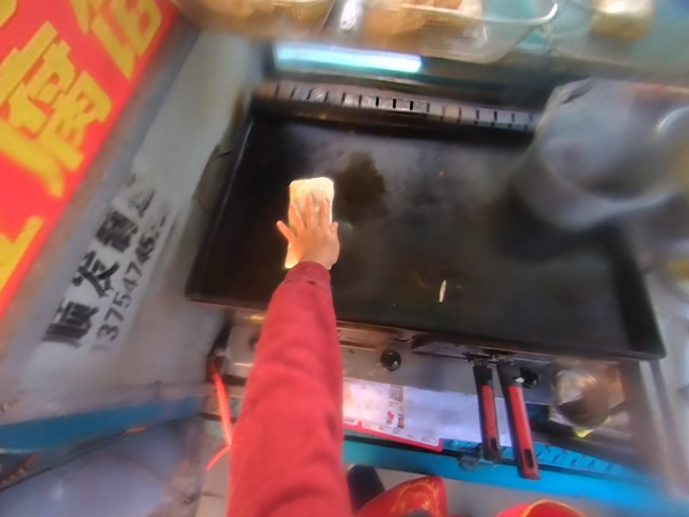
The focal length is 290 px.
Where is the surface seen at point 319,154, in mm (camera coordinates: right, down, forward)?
(-56, -234, 657)

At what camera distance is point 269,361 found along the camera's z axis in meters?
0.312

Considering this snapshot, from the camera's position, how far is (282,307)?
1.240 feet

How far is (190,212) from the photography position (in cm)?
58.1

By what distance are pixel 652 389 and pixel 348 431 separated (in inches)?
24.33

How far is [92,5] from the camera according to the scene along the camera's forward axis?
32.6 centimetres

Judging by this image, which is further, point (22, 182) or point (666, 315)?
point (666, 315)

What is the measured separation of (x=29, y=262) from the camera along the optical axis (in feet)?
0.978

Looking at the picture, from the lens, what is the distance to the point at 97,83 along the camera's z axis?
339 millimetres

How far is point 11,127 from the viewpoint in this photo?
268mm

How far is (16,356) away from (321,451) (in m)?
0.313

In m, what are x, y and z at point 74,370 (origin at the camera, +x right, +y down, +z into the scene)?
(-0.337, 0.139, 0.365)

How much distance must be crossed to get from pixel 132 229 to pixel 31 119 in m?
0.178

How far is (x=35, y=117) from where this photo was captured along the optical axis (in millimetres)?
286

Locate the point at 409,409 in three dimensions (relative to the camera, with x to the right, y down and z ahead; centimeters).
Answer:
(16.4, 38.2, 74.1)

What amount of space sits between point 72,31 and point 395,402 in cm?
85.5

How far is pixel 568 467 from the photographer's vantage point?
72.6 centimetres

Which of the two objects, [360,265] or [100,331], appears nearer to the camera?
[100,331]

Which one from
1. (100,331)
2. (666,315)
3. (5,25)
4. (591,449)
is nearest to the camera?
(5,25)

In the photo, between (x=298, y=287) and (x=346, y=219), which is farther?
(x=346, y=219)

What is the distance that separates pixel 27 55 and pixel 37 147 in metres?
0.082

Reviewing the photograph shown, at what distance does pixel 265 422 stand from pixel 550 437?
0.809 meters

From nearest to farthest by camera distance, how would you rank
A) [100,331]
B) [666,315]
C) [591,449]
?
[100,331], [666,315], [591,449]
